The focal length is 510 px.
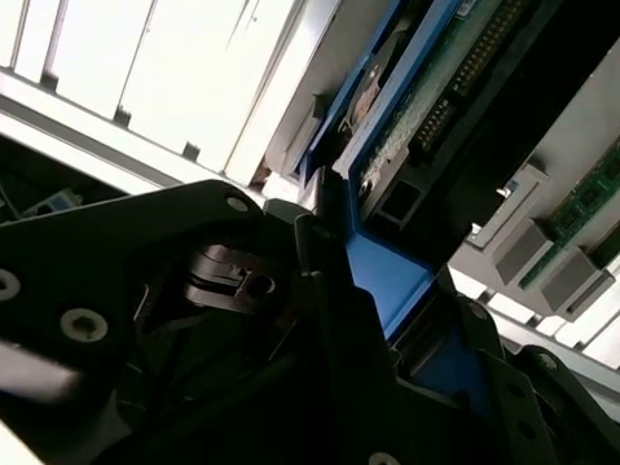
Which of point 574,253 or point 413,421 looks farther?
point 574,253

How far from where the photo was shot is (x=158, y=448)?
2.43 inches

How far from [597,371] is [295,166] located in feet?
0.843

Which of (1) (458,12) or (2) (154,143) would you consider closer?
(1) (458,12)

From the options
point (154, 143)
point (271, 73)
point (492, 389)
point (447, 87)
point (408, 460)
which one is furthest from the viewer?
point (154, 143)

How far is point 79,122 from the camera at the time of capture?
283 millimetres

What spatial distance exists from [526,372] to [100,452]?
9.4 cm

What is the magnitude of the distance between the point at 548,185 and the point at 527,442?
8.55 inches

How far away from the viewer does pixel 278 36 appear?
10.18 inches

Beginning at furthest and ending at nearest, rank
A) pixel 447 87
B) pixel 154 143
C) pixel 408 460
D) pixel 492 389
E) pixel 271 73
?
pixel 154 143
pixel 271 73
pixel 447 87
pixel 492 389
pixel 408 460

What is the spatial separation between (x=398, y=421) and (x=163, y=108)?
24.3 centimetres

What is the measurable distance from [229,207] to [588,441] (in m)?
0.088

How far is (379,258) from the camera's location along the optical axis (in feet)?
0.398

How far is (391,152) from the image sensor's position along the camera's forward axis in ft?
0.433

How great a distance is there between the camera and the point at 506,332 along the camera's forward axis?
333mm

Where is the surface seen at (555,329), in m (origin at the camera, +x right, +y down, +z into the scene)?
(0.163, 0.064, 0.330)

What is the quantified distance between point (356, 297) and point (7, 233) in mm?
58

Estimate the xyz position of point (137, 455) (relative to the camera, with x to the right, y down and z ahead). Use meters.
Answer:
(-0.021, 0.027, 0.060)

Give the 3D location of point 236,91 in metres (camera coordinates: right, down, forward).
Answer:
(-0.038, -0.073, 0.271)

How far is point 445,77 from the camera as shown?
0.118 meters

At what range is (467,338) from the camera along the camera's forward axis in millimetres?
109

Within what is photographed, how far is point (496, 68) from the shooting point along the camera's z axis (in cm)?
10.8

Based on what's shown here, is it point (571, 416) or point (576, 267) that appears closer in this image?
point (571, 416)
